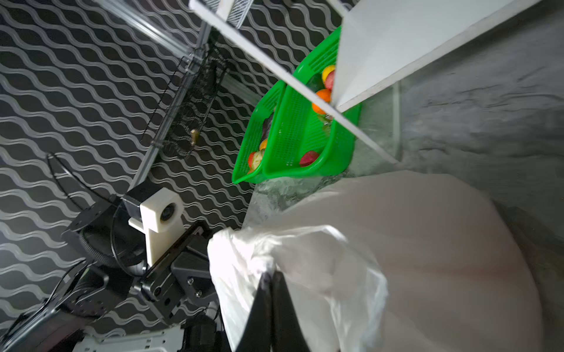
<question>Compute the depth of the surface at <282, 285> in camera coordinates. (Unit: cm) Tell me briefly.</question>
<answer>It's 8.1 cm away.</answer>
<question>How much distance separates the camera from the surface at <317, 26>, in cm? Tell me briefly.</question>
<answer>It's roughly 54.7 cm from the lens.</answer>
<question>how far the surface at <282, 285> from the surface at <498, 129>
(Unit: cm) Tell me briefly.</question>
<answer>My estimate is 33.3 cm.</answer>
<question>Estimate the distance between the camera and the surface at <335, 38>. (Unit: cm) Tell me briefly.</question>
<answer>Looks like 50.9 cm.</answer>
<question>Checking: how far is the surface at <498, 129> from my camera right now, in cm? Tell me briefly.</question>
<answer>Approximately 24.3 cm.</answer>
<question>Would the surface at <141, 55> be farther from the viewpoint than the surface at <339, 111>? Reply YES or NO.</question>
<answer>YES</answer>
<question>Please report the distance between the lens and the surface at <210, 340>. (Unit: cm) Tell me briefly.</question>
<answer>Maybe 42.8 cm.</answer>
<question>Estimate how far the surface at <335, 38> lies from the surface at <317, 26> in the physical scene. (Unit: cm) Tell me briefly.</question>
<answer>Somewhere around 7.7 cm.</answer>
